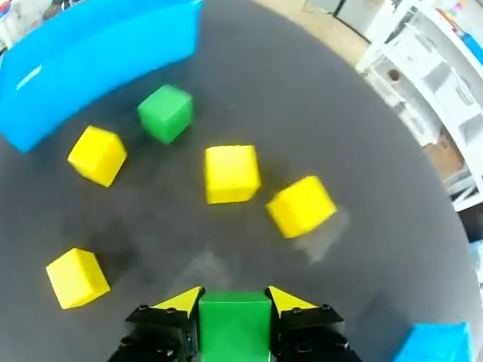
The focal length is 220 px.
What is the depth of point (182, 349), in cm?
6.7
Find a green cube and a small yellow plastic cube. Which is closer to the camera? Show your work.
Green cube: at (234, 319), depth: about 8.8 cm
Small yellow plastic cube: at (301, 207), depth: about 13.5 cm
Comparison: 8.8 < 13.5
Closer to the camera: green cube
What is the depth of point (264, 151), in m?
0.174
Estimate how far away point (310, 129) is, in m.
0.190
